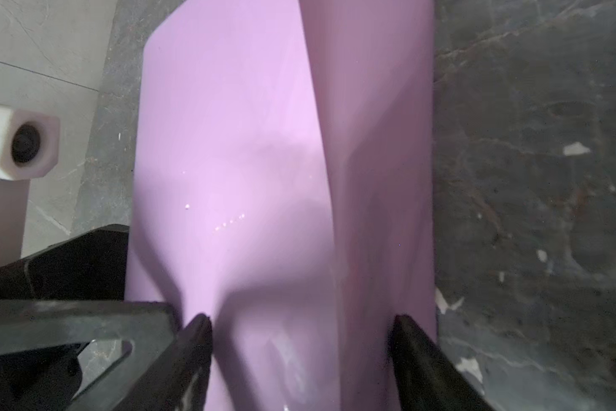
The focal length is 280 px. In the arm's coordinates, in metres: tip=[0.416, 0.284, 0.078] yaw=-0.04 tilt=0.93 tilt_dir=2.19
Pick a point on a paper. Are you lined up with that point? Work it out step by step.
Paper: pixel (282, 232)
Where the gripper would land if lowered straight down: (299, 326)
Gap right in the picture: about 0.008 m, after correcting for the viewing angle (in raw pixels, the point is left of the landing spot)
Gap up in the picture: about 0.028 m
Picture right, in the arm's axes = (cos(yaw), sin(yaw)) = (cos(-0.04), sin(-0.04)) = (0.999, -0.040)
Picture up, in the arm's axes = (-sin(yaw), cos(yaw)) = (0.040, 0.999)
Move = gap right * picture right + gap up * picture up = 0.008 * (0.999, -0.040) + 0.028 * (0.040, 0.999) = (0.009, 0.028) m
Target = tip + move = (0.416, 0.284) + (0.009, 0.028) = (0.425, 0.312) m
Length of the move = sqrt(0.009^2 + 0.028^2) = 0.029 m
Lined up (within 0.02 m)? 0.029 >= 0.02, so no
